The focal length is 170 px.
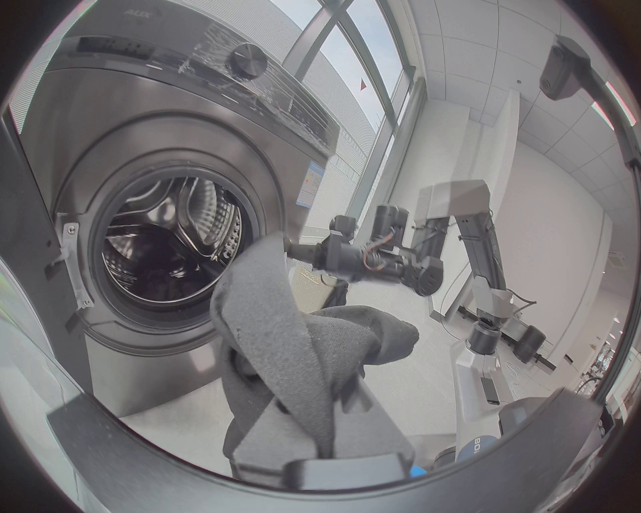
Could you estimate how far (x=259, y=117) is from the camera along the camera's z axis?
0.225m

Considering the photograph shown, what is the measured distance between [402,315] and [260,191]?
1.531 metres

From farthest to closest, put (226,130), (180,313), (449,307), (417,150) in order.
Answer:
(417,150)
(449,307)
(180,313)
(226,130)

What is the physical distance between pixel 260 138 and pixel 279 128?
1.73 inches

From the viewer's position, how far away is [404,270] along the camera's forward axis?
10.68 inches

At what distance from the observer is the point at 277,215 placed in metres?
0.382

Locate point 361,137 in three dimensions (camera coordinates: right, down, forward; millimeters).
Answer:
(435, -1249, 1577)

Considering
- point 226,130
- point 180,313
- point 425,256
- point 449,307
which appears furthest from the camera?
point 449,307

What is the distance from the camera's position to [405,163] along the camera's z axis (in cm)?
205.2

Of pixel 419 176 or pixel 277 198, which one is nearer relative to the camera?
pixel 277 198

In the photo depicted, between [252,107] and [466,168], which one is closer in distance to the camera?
[252,107]

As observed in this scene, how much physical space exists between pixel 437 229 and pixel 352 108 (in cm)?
161.2

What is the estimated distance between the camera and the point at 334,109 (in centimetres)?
107.7

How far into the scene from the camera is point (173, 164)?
17.4cm

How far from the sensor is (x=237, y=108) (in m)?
0.191

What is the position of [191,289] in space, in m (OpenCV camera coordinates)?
(-0.354, 0.090, 0.406)

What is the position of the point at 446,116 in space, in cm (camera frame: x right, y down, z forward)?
(175.9, -194.4, 164.9)

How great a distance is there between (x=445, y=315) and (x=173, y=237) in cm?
223.5

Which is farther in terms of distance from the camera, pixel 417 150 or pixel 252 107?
pixel 417 150

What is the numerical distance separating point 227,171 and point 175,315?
1.022 ft

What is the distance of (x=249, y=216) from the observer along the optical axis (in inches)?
12.68

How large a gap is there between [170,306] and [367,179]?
2.163 metres

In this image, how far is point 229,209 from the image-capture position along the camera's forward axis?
1.900 ft
